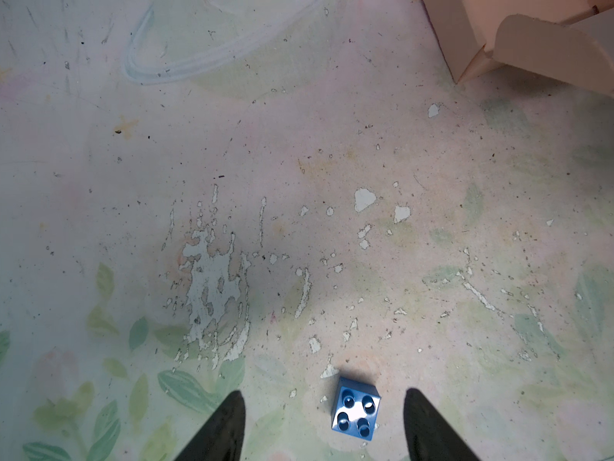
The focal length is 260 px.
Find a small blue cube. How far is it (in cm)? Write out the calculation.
Location: (356, 407)
Endpoints: (335, 404), (377, 413)
Size in the image = sqrt((377 - 335)**2 + (413 - 404)**2) = 43 px
Real size ~ 3.2 cm
Depth = focal length * real size / size in the image = 260 * 3.2 / 43 = 19.3 cm
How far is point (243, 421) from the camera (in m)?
0.092
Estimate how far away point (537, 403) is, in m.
0.215
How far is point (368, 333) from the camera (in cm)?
22.3
